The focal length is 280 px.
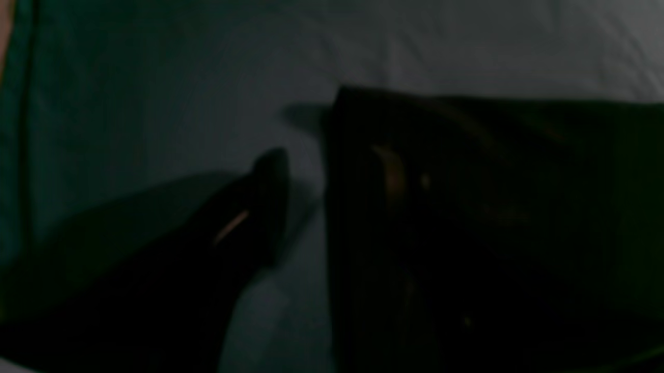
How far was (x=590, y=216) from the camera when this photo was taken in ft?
0.53

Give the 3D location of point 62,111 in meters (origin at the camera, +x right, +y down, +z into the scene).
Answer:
(-0.121, -0.034, 0.122)

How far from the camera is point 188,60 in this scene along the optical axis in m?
0.13

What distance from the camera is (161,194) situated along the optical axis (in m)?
0.13

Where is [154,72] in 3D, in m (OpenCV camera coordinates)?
(-0.084, -0.054, 0.128)

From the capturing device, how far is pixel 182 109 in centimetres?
13.0

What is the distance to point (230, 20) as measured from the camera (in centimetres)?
13.4

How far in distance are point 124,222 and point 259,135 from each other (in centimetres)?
7.2

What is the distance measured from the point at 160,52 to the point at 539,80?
0.20 m

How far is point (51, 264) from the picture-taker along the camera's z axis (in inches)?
4.81

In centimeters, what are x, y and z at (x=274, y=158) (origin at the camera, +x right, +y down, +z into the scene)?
(-3.0, -1.5, 13.6)

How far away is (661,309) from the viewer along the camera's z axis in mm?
168

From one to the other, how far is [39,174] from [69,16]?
0.235 ft

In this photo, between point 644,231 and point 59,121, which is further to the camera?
point 644,231

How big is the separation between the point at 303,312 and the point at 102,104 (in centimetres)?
13.2

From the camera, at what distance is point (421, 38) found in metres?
0.15

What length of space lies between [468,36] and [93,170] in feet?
0.64

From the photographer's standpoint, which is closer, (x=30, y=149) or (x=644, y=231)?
(x=30, y=149)

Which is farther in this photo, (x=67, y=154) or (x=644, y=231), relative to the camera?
(x=644, y=231)

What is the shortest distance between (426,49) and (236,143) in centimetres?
10.9

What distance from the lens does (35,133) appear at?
0.12 meters
